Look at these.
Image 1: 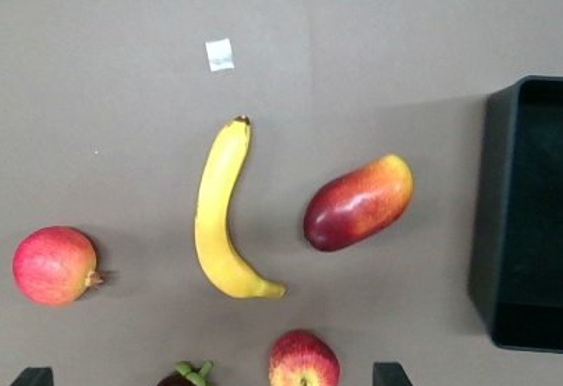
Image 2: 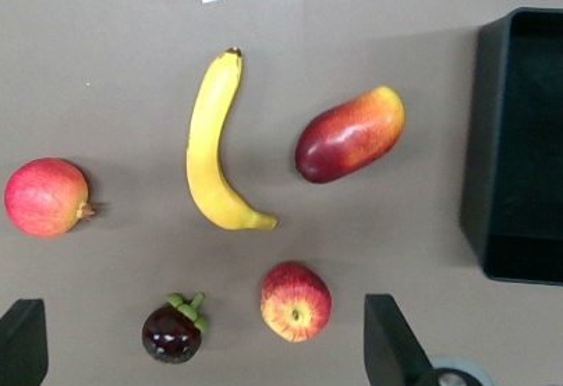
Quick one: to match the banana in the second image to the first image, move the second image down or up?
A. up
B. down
B.
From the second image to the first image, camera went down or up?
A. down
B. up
B.
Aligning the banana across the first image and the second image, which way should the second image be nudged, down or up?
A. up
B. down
B.
